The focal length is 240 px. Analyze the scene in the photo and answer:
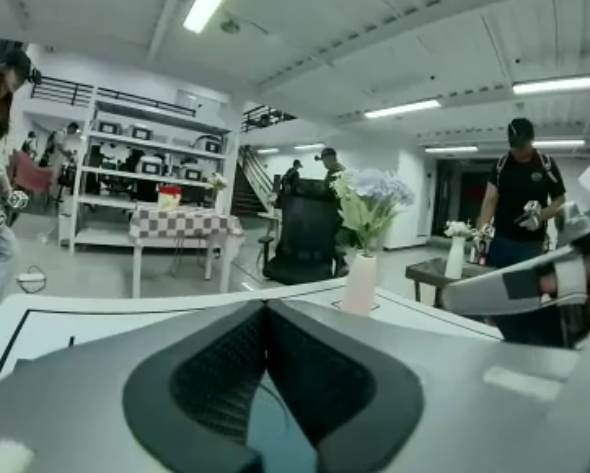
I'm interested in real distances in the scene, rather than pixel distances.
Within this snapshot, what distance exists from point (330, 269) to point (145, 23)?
353.0 centimetres

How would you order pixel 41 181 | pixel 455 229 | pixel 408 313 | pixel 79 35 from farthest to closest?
pixel 41 181, pixel 79 35, pixel 455 229, pixel 408 313

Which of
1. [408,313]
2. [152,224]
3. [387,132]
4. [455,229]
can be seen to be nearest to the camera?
[408,313]

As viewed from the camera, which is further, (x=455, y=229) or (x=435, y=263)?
(x=435, y=263)

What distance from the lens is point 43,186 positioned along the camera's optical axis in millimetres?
2803

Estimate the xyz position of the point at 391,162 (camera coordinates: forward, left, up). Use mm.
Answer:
(4839, -2059, 1487)

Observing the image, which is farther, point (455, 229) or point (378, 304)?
point (455, 229)

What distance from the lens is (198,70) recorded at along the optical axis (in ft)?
10.337

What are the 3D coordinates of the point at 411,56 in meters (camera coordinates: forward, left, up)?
(2.424, -1.538, 2.167)

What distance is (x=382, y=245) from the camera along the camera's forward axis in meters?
5.419

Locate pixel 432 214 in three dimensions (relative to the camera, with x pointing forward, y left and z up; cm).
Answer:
(533.9, -316.7, 40.8)

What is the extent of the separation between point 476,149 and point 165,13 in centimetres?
599.1

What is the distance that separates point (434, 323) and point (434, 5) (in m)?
2.675

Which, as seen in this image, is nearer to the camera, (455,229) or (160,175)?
(455,229)

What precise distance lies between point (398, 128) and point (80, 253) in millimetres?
5895

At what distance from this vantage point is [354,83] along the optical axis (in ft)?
11.125

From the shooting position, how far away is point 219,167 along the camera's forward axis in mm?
3676

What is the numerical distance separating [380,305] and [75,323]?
590mm

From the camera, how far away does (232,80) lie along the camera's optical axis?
3.480 metres

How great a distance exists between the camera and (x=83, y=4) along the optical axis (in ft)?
4.519

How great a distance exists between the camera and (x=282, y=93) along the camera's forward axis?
4023mm

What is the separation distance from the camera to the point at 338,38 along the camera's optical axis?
228.4 cm

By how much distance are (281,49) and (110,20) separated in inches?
91.02
